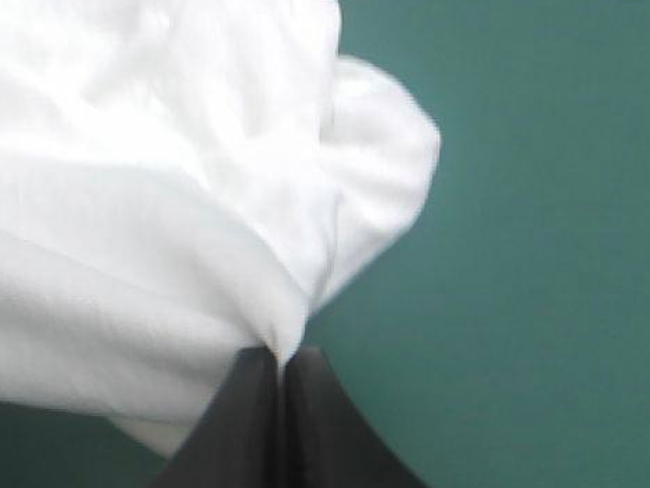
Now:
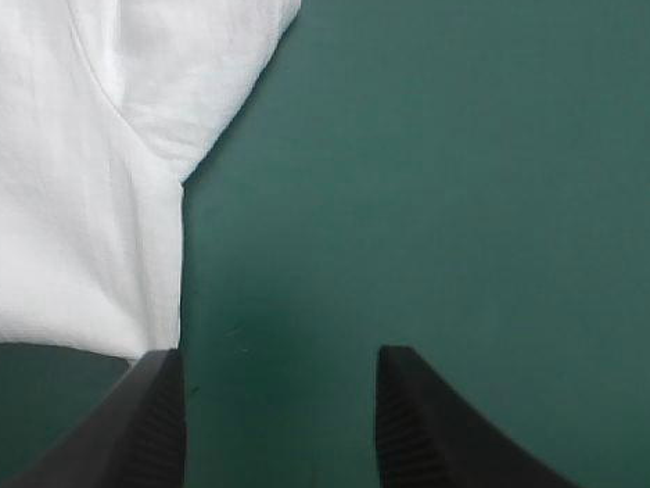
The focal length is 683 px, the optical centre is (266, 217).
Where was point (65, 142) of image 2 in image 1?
out of view
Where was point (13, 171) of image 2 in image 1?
out of view
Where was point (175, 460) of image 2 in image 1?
on the gripper
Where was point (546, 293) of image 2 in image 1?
out of view
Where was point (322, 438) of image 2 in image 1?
out of view
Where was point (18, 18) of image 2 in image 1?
out of view
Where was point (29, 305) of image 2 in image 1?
out of view
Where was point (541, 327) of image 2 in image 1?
out of view
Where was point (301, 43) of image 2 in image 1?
out of view
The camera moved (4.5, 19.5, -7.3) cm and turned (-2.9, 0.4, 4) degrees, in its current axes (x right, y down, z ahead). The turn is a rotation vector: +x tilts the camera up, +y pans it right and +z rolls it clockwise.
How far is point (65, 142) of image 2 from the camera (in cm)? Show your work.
Match in image 1: out of view, so can't triangulate
Depth ≈ 28.6 cm
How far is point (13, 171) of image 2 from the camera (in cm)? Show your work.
Match in image 1: out of view, so can't triangulate
Depth ≈ 28.6 cm
